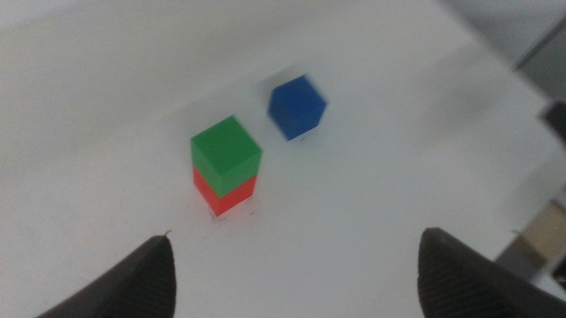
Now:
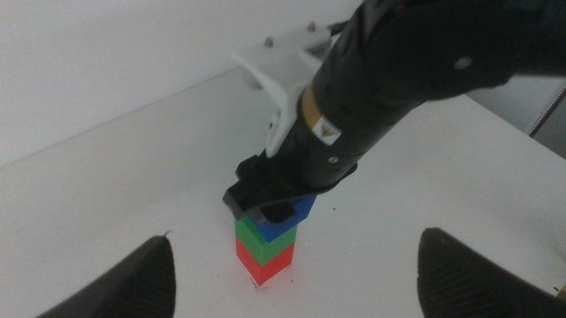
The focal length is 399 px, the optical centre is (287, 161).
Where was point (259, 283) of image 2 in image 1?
[217, 214]
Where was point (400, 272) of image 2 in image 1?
[364, 209]
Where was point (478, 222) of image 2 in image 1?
[449, 162]
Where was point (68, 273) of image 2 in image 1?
[2, 192]
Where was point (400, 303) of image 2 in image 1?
[361, 240]
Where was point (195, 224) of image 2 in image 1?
[148, 147]
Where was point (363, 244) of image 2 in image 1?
[329, 179]
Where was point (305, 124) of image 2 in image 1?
moved
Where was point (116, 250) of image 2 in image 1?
[57, 170]
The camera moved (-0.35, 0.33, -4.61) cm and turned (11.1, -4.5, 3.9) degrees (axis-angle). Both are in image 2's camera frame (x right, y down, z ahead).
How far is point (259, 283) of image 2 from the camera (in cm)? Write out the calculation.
In image 1: (217, 214)
Lens distortion: small
Without the rotation = (217, 214) rotated by (-11.1, 4.5, -3.9) degrees = (253, 299)
Disparity in y = 299 - 283 = 16 px
Pixels from centre = 299 - 161 = 138 px
Depth = (focal length · move down - pixels from centre · move ahead) / disparity = (399 · 0.33 - 138 · (-4.61)) / 16 = (131.67 - (-636.18)) / 16 = 767.85 / 16 = 48.0 cm
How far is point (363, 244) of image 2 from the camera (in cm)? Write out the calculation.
In image 1: (329, 179)
Lens distortion: small
Without the rotation = (329, 179) rotated by (-11.1, 4.5, -3.9) degrees = (367, 255)
Disparity in y = 255 - 244 = 11 px
Pixels from centre = 255 - 161 = 94 px
Depth = (focal length · move down - pixels from centre · move ahead) / disparity = (399 · 0.33 - 94 · (-4.61)) / 11 = (131.67 - (-433.34)) / 11 = 565.01 / 11 = 51.4 cm
